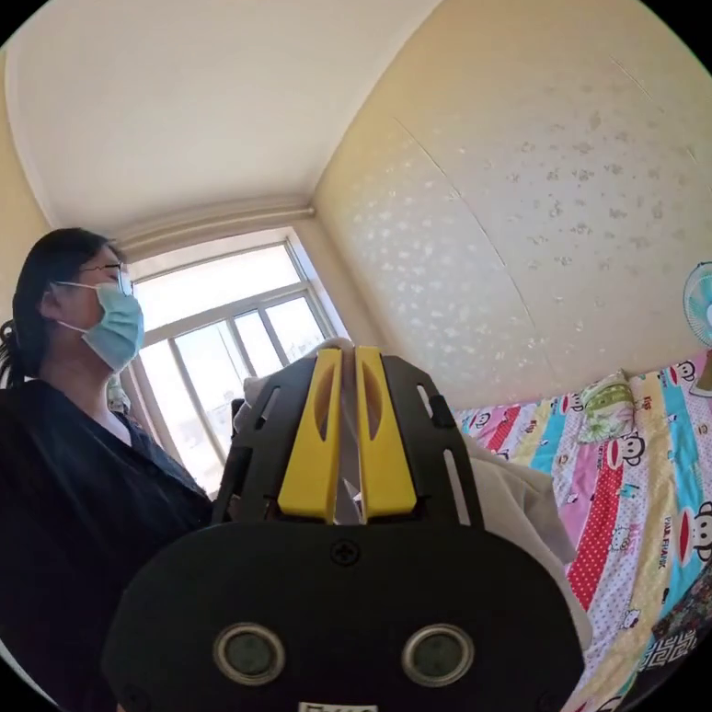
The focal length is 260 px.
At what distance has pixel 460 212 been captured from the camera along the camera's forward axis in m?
1.258

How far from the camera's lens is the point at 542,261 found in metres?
1.049

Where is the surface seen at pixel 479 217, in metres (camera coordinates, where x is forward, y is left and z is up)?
(1.194, -0.677, 0.744)

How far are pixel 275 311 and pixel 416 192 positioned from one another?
1.499 meters

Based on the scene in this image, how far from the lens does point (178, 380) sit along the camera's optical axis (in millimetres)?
1687

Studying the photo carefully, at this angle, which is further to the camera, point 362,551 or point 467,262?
point 467,262

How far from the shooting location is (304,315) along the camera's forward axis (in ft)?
7.607

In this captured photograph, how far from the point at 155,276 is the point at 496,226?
258.5 centimetres

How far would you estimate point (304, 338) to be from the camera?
223.9cm

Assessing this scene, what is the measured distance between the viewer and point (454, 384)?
6.073 ft

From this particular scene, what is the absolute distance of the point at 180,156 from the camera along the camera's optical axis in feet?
3.822

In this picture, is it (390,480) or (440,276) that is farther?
(440,276)

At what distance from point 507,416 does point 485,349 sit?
44.1cm

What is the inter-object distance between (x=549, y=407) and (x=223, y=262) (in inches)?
109.23

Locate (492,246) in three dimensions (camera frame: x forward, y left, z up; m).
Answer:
(1.220, -0.745, 0.586)

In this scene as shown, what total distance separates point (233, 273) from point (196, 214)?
25.30 inches

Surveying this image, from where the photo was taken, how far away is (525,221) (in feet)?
3.354

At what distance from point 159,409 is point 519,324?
2.406 m

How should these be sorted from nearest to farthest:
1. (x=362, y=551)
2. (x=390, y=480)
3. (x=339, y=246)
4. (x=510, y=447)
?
1. (x=362, y=551)
2. (x=390, y=480)
3. (x=510, y=447)
4. (x=339, y=246)

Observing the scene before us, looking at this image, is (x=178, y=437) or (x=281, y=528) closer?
(x=281, y=528)

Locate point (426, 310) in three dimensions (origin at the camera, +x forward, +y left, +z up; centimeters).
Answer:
(177.5, -50.0, 32.1)

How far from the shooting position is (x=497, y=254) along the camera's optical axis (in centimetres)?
121.9

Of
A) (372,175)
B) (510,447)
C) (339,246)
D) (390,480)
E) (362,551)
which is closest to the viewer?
(362,551)
